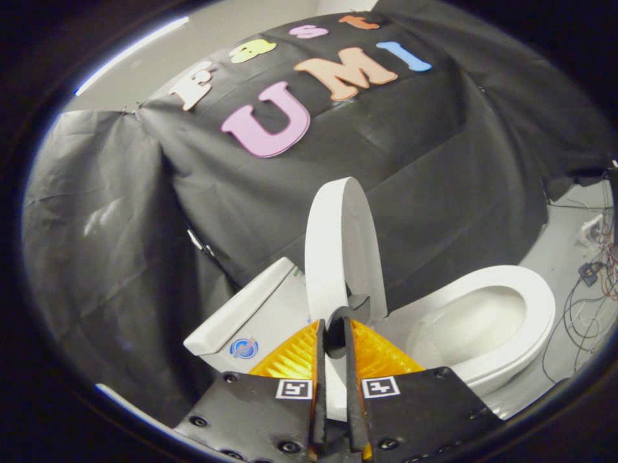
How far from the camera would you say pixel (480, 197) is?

0.624 meters

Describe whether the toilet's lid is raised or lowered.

raised

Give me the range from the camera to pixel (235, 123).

0.687 meters

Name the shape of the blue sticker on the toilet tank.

round

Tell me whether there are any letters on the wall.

Yes, there are colourful letters on the dark wall.

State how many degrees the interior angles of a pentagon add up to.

The interior angles of a pentagon add up to 540 degrees.

